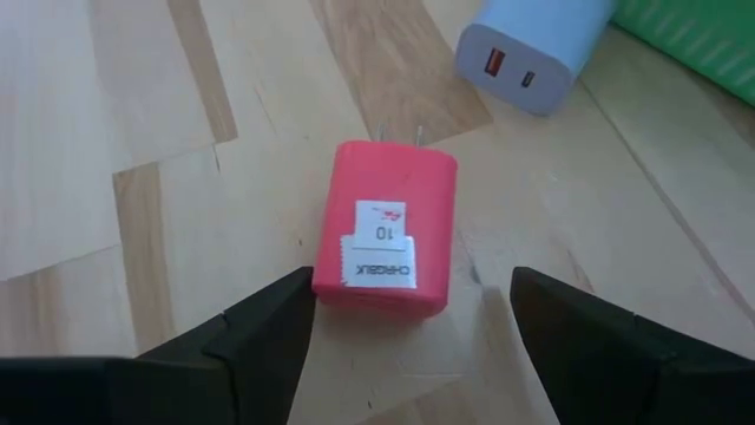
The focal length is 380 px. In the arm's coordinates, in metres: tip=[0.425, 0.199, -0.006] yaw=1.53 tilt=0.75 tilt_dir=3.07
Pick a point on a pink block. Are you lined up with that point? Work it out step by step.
Pink block: at (387, 224)
Going straight down, the gripper lands at: (416, 280)
Offset right in the image ~ -0.009 m
Offset up in the image ~ 0.009 m
Image right, in the arm's axes = (cos(yaw), sin(yaw)) = (cos(1.53), sin(1.53)) = (0.041, 0.999)
Image up, in the arm's axes = (-sin(yaw), cos(yaw)) = (-0.999, 0.041)
Move = offset right * image right + offset up * image up = -0.009 * (0.041, 0.999) + 0.009 * (-0.999, 0.041) = (-0.009, -0.009) m
New position = tip + move = (0.425, 0.199) + (-0.009, -0.009) = (0.416, 0.190) m
Distance to move = sqrt((-0.009)**2 + (-0.009)**2) = 0.013 m
Lined up (within 0.02 m)? 0.013 < 0.02, so yes
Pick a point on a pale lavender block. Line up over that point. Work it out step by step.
Pale lavender block: at (537, 53)
Going straight down, the gripper lands at: (416, 280)
Offset right in the image ~ 0.040 m
Offset up in the image ~ 0.072 m
Image right, in the arm's axes = (cos(yaw), sin(yaw)) = (cos(1.53), sin(1.53)) = (0.041, 0.999)
Image up, in the arm's axes = (-sin(yaw), cos(yaw)) = (-0.999, 0.041)
Move = offset right * image right + offset up * image up = 0.040 * (0.041, 0.999) + 0.072 * (-0.999, 0.041) = (-0.070, 0.043) m
New position = tip + move = (0.425, 0.199) + (-0.070, 0.043) = (0.355, 0.242) m
Distance to move = sqrt((-0.070)**2 + 0.043**2) = 0.082 m
Lined up already (within 0.02 m)? 0.082 >= 0.02, so no
